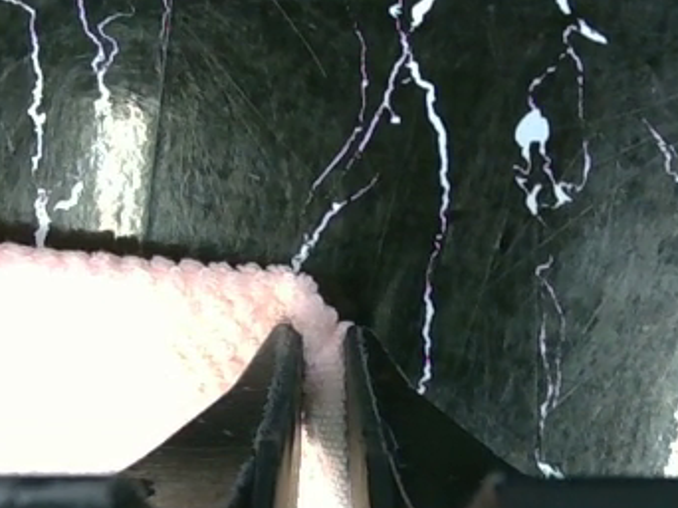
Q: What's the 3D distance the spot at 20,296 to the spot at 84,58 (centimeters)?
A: ~5 centimeters
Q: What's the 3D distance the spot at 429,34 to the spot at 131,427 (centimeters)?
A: ~10 centimeters
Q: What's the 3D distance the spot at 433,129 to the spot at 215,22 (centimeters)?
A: ~4 centimeters
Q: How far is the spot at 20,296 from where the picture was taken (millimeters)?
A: ~150 millimeters
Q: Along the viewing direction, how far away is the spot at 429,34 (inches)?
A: ~5 inches
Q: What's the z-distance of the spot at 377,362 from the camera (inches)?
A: ~5 inches
